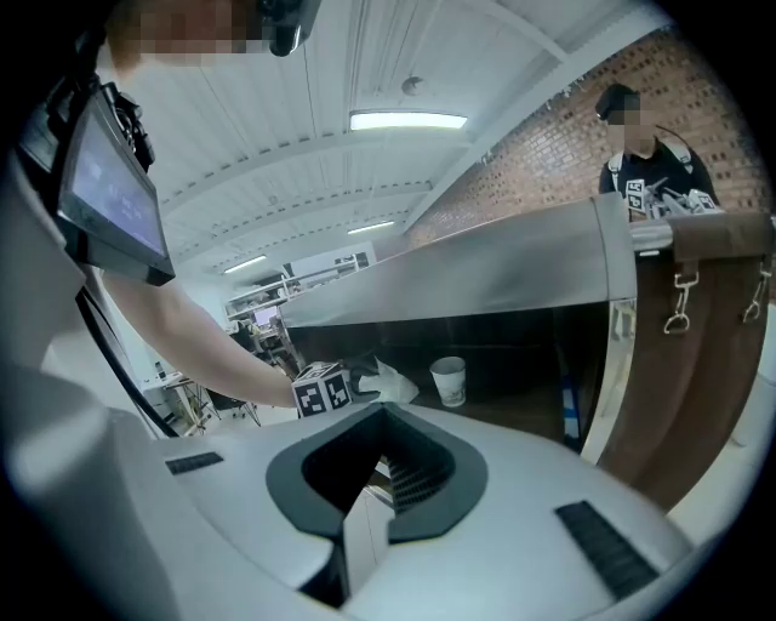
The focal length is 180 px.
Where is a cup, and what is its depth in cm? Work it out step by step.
Pixel: (449, 380)
Edges: (434, 382), (466, 382)
Size in pixels = 466 - 434 = 32 px
Physical size: about 6.1 cm
Distance = focal length * physical size / size in pixels = 180 * 6.1 / 32 = 34.3 cm
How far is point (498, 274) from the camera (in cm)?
13.5
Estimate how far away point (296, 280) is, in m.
3.90
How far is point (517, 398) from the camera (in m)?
0.29
